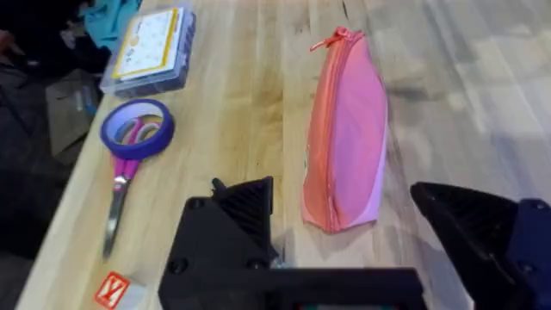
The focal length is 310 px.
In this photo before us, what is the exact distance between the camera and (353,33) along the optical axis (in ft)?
1.14

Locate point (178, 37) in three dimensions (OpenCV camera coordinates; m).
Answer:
(-0.156, -0.199, 0.517)

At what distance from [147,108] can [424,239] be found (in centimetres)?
40.1

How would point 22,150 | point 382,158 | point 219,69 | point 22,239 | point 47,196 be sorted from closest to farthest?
1. point 382,158
2. point 219,69
3. point 22,239
4. point 47,196
5. point 22,150

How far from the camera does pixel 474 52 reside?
0.41 m

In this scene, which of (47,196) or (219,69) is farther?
(47,196)

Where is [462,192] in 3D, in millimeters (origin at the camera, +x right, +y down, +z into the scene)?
(89, 16, 148)

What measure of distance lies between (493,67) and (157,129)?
456mm

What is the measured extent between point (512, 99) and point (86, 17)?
92.41 inches

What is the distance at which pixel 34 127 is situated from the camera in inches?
75.84

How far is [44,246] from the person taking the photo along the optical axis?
1.320ft

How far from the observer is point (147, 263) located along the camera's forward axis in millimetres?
357

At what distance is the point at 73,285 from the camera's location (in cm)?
36.4

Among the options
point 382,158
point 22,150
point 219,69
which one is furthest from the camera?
point 22,150

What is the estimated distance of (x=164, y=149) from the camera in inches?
17.42

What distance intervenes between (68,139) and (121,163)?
4.845ft

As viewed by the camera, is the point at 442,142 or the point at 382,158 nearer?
the point at 382,158

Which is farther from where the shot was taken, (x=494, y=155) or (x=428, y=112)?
(x=428, y=112)

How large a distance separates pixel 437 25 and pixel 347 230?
0.33 meters

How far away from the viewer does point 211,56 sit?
20.84 inches

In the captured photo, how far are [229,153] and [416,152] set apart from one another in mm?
226

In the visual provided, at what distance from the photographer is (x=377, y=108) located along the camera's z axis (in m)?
0.34

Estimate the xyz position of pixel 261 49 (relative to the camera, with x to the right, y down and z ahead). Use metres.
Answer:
(-0.019, -0.176, 0.509)
